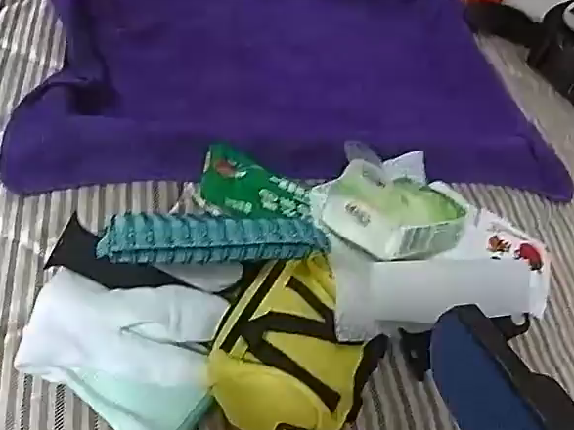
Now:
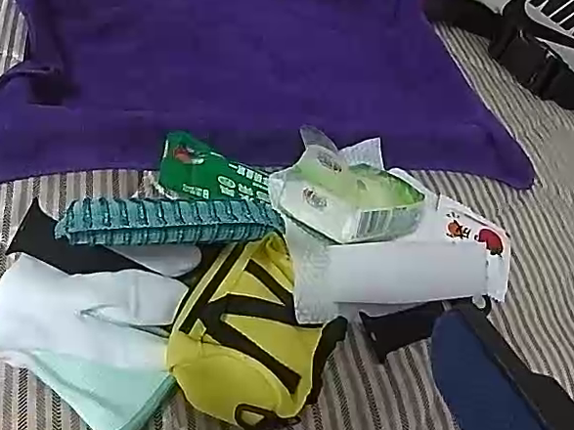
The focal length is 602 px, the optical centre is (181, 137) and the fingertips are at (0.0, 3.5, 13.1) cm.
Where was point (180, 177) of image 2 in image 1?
[222, 191]
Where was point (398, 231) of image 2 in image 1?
[440, 246]
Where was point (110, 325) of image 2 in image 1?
[150, 342]
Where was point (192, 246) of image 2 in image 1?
[235, 264]
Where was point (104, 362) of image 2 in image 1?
[143, 379]
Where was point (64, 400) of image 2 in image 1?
[101, 416]
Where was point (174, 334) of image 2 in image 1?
[215, 352]
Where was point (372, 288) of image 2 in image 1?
[413, 305]
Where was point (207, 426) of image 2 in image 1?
out of view
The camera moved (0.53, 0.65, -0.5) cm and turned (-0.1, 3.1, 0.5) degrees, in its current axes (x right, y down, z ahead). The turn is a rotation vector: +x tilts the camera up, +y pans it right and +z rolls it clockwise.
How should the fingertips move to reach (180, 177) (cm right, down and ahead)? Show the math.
Match in image 1: (222, 191)
Lens distortion: small
With the camera's turn undone = (222, 191) rotated by (0.1, -3.1, -0.5) degrees = (190, 190)
Disparity in y = 190 − 177 = 13 px
Pixels from centre = 190 − 137 = 53 px
Depth = (focal length × move down − pixels from centre × move ahead) ÷ disparity = (602 × 0.65 − 53 × (-0.5)) ÷ 13 = (391.3 − (-26.5)) ÷ 13 = 417.8 ÷ 13 = 32.1 cm
Right of the camera = (x − centre x) × depth ÷ focal length = (180 − 181) × 32.1 ÷ 602 = -0.1 cm
Down from the camera = (y − centre y) × depth ÷ focal length = (177 − 137) × 32.1 ÷ 602 = 2.1 cm
Offset = (right, down, depth) − fingertips = (-0.1, 2.1, 32.1) − (0.0, 3.5, 13.1) = (-0.1, -1.4, 19.0) cm
Is that point where the fingertips would close? no
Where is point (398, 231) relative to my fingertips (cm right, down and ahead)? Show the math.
Match in image 1: (440, 246)
Lens distortion: too large to triangulate
Depth by eye ≈ 33.2 cm
Right of the camera ≈ 12.7 cm
Down from the camera ≈ 5.5 cm
Offset = (right, down, depth) − fingertips = (12.7, 5.5, 33.2) − (0.0, 3.5, 13.1) = (12.7, 2.0, 20.1) cm
Is that point where the fingertips would close? no
